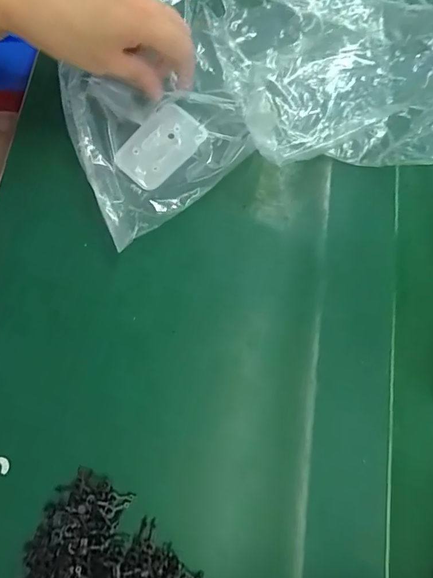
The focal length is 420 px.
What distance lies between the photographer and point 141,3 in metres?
0.22

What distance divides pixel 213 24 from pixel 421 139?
0.18 m

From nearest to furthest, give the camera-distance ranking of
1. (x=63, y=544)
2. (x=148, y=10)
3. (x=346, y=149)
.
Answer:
(x=148, y=10), (x=63, y=544), (x=346, y=149)

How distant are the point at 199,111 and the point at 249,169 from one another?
0.06 metres

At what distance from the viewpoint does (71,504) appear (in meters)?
0.28

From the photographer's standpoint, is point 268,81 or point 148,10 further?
point 268,81

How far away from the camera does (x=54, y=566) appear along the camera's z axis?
10.73 inches

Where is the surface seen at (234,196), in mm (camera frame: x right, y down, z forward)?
(12, -73, 319)

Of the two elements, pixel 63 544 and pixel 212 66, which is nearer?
pixel 63 544

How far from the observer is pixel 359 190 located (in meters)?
0.33

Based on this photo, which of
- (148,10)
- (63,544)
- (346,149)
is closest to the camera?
(148,10)

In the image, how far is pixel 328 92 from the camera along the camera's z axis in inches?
12.76

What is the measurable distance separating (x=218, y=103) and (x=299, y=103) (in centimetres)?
6.4

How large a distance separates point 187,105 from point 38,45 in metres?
0.12

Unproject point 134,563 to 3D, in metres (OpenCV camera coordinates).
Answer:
(-0.052, 0.157, 0.280)

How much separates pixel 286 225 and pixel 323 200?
0.105 feet

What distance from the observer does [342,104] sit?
32.7cm

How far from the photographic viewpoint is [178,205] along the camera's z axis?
28.4 centimetres

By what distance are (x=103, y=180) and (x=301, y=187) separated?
14.6cm

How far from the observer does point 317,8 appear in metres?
0.32

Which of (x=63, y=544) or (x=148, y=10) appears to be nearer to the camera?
(x=148, y=10)

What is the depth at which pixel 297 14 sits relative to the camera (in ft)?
1.05

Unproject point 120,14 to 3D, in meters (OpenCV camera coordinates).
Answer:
(-0.058, -0.167, 0.224)
